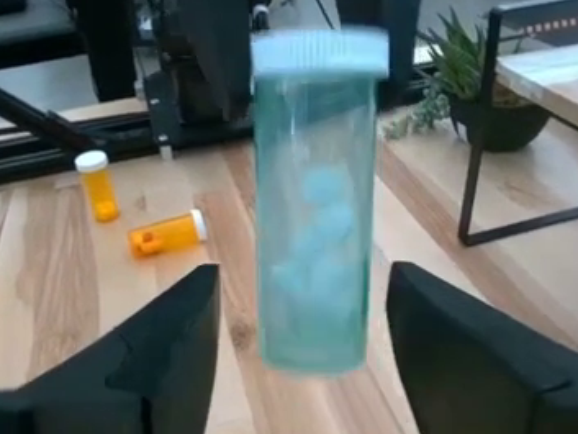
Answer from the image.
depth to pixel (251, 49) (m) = 0.100
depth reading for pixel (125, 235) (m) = 0.464
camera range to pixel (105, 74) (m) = 0.914
